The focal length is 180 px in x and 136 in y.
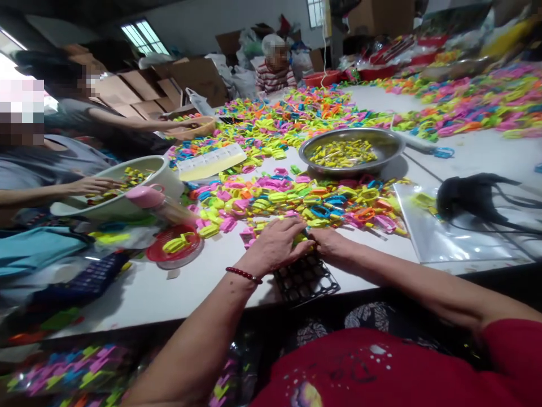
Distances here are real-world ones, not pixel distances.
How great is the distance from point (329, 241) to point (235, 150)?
2.419 ft

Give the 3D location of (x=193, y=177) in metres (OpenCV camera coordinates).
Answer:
(-0.333, -0.157, 0.882)

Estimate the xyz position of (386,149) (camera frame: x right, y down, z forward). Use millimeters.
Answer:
(433, -268, 592)

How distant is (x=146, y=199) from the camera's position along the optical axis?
51.8cm

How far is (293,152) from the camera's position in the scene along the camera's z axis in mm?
859

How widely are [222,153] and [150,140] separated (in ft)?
3.031

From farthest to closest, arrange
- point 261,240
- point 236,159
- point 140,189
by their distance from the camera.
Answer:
point 236,159 > point 140,189 > point 261,240

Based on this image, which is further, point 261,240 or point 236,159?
point 236,159

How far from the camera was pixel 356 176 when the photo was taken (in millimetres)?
535

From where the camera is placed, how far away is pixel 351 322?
1.245ft

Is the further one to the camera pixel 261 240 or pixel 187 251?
pixel 187 251

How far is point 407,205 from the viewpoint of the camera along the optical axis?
1.325 ft

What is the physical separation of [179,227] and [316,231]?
455 mm

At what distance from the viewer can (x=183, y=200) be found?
2.387 feet

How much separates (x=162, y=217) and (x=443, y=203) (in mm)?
769

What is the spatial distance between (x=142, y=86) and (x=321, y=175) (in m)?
4.857

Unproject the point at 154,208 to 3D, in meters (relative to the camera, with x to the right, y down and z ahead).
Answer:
(-0.302, 0.019, 0.547)

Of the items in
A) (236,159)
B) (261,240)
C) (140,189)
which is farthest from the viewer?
(236,159)

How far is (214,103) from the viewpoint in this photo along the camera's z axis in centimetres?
275.9

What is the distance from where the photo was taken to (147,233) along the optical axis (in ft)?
2.017

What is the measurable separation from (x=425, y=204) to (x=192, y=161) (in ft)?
3.148

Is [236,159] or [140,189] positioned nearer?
[140,189]

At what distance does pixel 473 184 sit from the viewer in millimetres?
320
